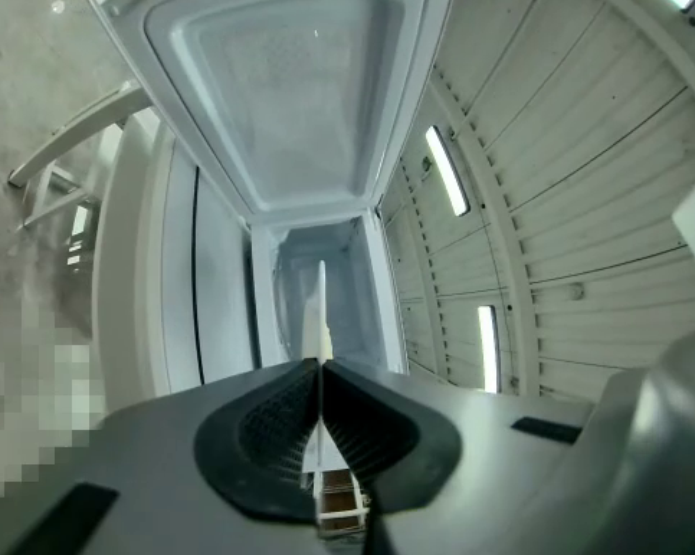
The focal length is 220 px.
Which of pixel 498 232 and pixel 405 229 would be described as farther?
pixel 405 229

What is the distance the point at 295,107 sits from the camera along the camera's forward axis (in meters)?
0.159

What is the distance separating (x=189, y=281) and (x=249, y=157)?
0.150 meters

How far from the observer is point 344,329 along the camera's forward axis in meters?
0.595

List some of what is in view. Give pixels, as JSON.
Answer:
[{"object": "plate", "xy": [321, 306]}]

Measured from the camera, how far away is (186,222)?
7.04 inches

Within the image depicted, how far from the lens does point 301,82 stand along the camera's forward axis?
0.448ft

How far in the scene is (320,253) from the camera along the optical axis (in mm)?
598

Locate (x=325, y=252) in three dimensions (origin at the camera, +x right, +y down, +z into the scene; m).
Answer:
(-0.059, -0.070, 0.599)

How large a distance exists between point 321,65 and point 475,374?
348.2 centimetres

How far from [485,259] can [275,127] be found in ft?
9.029

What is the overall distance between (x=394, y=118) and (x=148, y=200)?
0.250 meters

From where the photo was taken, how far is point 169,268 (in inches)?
5.94

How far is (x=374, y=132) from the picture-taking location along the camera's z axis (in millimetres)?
202

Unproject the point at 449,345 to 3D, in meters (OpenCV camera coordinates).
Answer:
(1.633, 1.095, 3.334)

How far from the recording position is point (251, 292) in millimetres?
351

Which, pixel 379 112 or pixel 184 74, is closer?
pixel 184 74

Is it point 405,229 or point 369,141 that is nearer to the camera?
point 369,141
